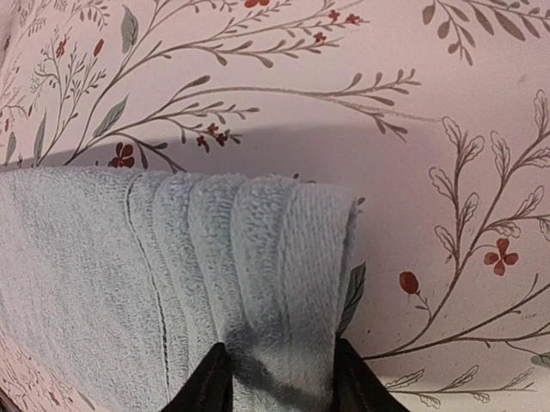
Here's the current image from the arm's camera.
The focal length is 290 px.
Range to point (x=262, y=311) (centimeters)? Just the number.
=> 7.7
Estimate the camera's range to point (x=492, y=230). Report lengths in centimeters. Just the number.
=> 7.5
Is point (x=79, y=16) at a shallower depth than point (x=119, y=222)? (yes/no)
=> No
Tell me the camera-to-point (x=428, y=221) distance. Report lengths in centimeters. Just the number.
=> 8.2
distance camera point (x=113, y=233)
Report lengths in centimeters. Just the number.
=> 10.3
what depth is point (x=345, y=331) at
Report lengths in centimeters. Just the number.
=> 9.2
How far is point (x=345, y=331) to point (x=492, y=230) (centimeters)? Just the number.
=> 6.0
